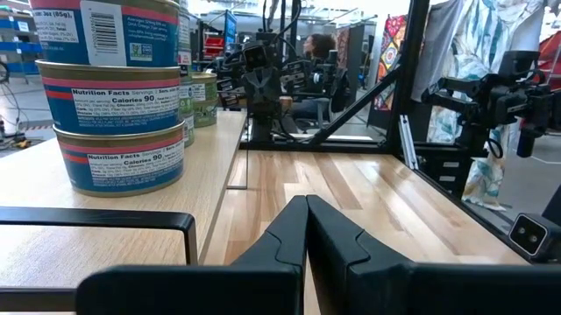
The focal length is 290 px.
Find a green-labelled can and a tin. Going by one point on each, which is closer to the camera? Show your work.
Green-labelled can: at (203, 84), depth ≈ 36.3 cm
Tin: at (129, 164), depth ≈ 18.0 cm
Comparison: 18.0 < 36.3
Closer to the camera: tin
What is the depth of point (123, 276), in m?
0.034
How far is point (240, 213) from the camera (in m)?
0.463
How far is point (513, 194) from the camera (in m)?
2.600
